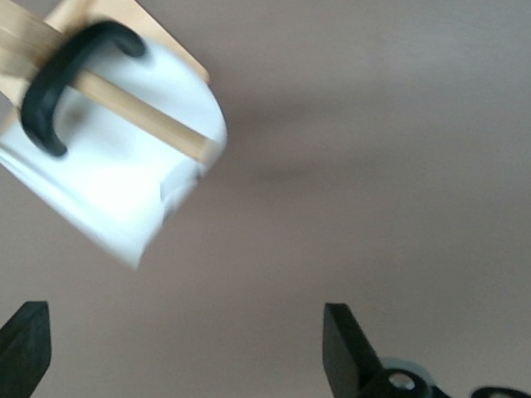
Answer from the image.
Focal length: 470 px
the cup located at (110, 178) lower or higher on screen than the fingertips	higher
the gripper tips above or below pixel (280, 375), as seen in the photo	above
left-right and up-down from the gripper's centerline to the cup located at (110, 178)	left by 38 millimeters and up by 46 millimeters
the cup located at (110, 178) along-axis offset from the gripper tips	52 millimeters
